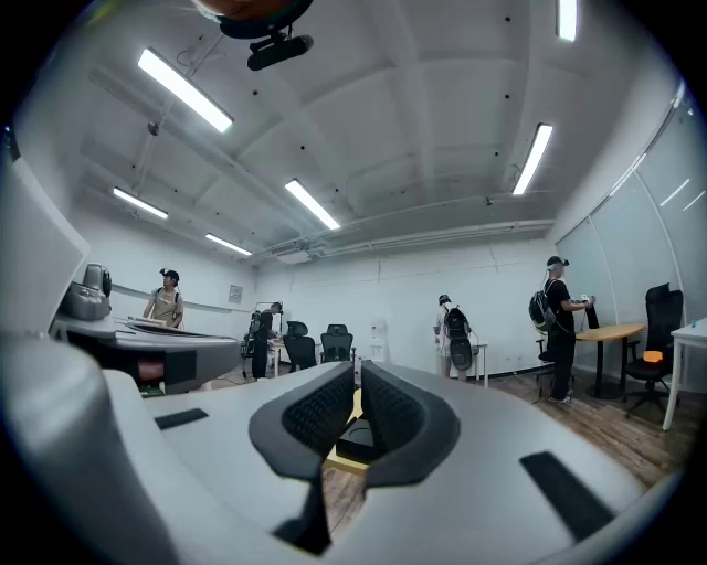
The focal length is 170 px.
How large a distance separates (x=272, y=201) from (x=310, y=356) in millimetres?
3012

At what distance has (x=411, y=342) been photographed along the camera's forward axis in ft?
10.129

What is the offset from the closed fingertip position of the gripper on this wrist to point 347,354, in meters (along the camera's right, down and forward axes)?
(-0.167, 1.148, 2.514)

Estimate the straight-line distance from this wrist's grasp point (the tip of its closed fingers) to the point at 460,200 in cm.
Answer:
305.8

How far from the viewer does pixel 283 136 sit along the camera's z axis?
1.914 metres

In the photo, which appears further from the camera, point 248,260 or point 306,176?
point 248,260

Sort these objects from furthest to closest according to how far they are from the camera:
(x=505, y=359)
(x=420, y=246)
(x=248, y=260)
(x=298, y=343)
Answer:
(x=248, y=260), (x=420, y=246), (x=505, y=359), (x=298, y=343)

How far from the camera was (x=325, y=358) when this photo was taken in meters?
2.627

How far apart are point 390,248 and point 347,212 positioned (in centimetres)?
131.7

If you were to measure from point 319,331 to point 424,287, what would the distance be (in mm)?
2592

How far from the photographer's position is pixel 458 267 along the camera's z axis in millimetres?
3102

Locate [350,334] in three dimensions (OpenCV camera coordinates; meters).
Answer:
(-0.116, 0.847, 2.594)

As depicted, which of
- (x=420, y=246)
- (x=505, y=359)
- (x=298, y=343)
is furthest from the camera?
(x=420, y=246)

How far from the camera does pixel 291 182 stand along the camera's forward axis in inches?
72.78

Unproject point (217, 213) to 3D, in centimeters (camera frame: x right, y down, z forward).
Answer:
(-323.2, -157.0, 302.0)

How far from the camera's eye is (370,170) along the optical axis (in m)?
2.695

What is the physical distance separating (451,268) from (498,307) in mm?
1204

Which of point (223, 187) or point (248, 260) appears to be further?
point (248, 260)

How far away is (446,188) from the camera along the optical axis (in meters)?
3.010

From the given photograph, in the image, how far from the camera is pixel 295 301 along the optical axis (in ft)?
14.473

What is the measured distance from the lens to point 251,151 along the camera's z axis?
2.027m

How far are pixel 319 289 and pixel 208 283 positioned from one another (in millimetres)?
3314

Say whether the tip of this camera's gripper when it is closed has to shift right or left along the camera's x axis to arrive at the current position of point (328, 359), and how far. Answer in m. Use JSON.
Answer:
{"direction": "left", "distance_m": 0.482}

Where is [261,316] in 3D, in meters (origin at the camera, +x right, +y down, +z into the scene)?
(-1.803, 0.642, 2.840)

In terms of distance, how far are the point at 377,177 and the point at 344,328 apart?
9.141 feet

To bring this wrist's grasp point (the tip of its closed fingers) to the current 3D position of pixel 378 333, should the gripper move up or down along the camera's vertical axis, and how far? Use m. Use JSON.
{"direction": "down", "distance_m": 0.973}

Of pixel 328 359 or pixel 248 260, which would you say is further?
pixel 248 260
